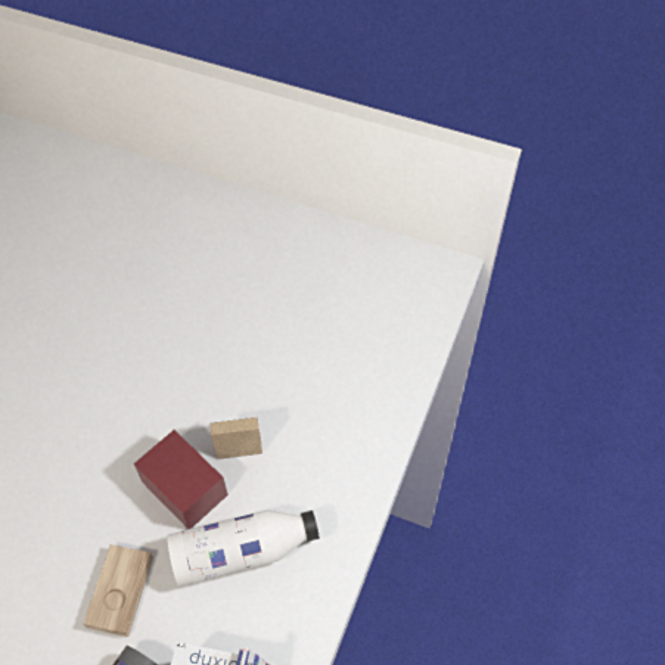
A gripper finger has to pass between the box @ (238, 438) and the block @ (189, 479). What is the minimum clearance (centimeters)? 1.9
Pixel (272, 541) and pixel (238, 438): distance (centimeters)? 11.8
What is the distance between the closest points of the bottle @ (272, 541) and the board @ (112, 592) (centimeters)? 2.1
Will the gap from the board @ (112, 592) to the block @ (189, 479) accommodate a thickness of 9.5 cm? nope
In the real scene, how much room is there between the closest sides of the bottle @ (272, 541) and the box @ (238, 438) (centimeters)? 7.6
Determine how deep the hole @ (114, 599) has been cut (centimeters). 0.6
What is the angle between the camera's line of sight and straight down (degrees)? 32
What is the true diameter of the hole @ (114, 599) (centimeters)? 2.2
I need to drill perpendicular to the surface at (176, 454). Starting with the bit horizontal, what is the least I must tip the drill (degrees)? 90
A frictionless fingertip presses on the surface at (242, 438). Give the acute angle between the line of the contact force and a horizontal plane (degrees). 1
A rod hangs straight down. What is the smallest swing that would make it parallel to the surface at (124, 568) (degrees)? 90
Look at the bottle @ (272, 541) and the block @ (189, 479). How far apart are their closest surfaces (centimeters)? 1.0
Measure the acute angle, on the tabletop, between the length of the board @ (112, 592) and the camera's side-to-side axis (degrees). 78
